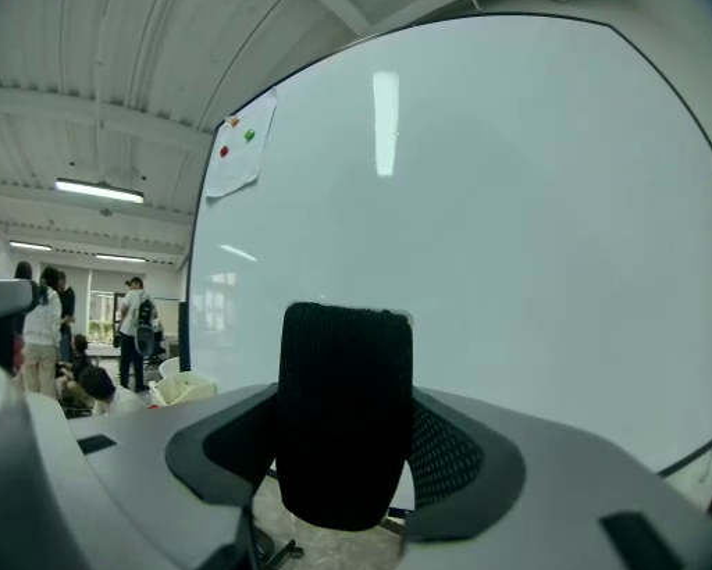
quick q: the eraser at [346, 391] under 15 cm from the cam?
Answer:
yes
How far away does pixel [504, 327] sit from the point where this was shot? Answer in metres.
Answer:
0.193 m from the camera.
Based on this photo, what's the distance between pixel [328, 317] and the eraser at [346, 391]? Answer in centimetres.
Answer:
That's roughly 3.0 cm.
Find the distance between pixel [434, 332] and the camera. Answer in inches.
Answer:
Depth: 8.6 in.
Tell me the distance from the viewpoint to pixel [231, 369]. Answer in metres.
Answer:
I'd estimate 0.335 m.
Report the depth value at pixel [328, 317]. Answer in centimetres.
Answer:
Somewhere near 8.6 cm.
